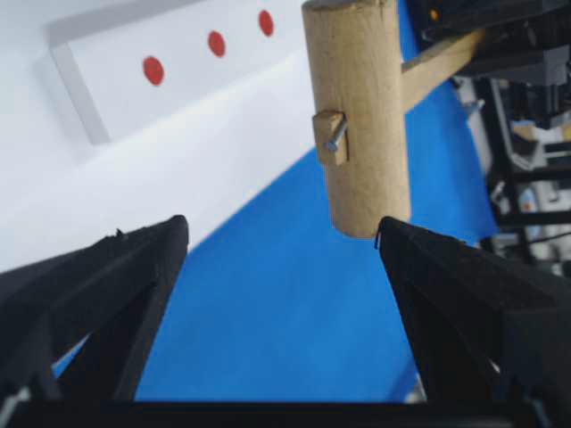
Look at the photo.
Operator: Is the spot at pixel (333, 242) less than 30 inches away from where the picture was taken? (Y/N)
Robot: Y
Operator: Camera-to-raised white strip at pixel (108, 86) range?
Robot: around 12.0 inches
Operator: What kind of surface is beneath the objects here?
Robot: There is a flat white surface with a bright blue surface next to it.
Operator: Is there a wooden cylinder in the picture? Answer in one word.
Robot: Yes
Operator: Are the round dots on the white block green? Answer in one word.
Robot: No
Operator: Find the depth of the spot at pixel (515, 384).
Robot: around 3.5 inches
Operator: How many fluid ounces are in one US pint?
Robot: 16 fluid ounces
